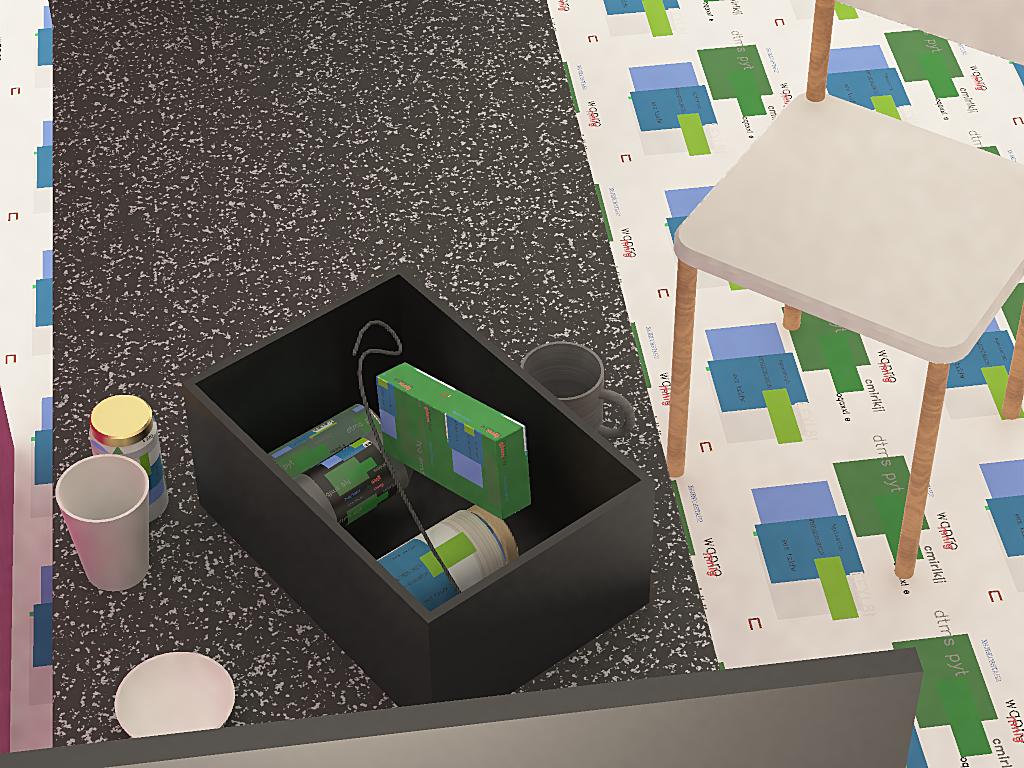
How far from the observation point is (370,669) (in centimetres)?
215.1

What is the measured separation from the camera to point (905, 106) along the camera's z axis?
4.151 m

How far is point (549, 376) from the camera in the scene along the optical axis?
2.381 m

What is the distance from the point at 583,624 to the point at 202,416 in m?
0.408

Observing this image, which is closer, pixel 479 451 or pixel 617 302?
pixel 479 451

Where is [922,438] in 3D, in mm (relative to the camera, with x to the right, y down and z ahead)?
(557, 74, 3164)

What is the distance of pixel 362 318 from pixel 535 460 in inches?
8.90

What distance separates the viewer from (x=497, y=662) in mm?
2102

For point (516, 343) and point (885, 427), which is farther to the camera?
point (885, 427)

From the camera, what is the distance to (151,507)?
2.284 meters

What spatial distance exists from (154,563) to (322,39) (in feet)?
2.819

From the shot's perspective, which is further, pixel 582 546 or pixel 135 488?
pixel 135 488

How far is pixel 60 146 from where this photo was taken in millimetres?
2725

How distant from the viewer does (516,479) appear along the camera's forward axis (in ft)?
6.944

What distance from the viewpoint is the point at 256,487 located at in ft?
7.117

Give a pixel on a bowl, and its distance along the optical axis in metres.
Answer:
(174, 695), 2.145 metres

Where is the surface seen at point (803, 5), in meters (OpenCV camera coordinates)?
(0.547, -0.710, 4.371)

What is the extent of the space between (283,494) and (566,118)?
805 mm
